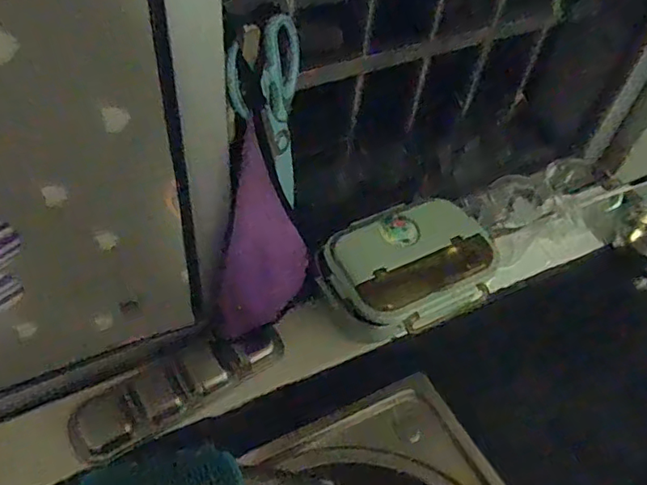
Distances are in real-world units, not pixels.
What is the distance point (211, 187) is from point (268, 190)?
5.7cm

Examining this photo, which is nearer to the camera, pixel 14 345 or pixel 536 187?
pixel 14 345

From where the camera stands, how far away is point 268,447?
24.16 inches

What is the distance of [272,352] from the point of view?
0.687 metres

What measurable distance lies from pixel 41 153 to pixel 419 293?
0.457 m

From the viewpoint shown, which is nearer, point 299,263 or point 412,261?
point 299,263

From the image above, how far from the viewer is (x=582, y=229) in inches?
34.90

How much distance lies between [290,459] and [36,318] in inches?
12.43

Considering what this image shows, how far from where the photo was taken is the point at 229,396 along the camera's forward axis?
64.7 centimetres

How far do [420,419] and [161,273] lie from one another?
342mm

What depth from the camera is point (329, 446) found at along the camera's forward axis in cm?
63.0

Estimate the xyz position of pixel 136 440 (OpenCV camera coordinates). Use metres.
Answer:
(-0.208, 0.221, 0.587)

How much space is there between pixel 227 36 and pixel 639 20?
2.231ft

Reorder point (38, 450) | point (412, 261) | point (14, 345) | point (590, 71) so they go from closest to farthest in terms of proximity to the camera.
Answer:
point (14, 345), point (412, 261), point (38, 450), point (590, 71)

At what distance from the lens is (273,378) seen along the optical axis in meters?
0.676

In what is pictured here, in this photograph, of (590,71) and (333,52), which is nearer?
(333,52)

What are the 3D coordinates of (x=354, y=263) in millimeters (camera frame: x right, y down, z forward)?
(38, 26, 698)

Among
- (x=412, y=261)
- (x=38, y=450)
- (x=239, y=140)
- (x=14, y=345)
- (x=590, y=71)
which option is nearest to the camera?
(x=239, y=140)

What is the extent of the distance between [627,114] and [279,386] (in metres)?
0.687

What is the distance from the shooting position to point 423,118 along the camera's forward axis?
2.799ft

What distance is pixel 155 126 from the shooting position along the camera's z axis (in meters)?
0.426

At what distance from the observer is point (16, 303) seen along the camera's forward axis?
496mm

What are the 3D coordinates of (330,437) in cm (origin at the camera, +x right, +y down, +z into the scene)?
(0.7, 22.7, 63.5)
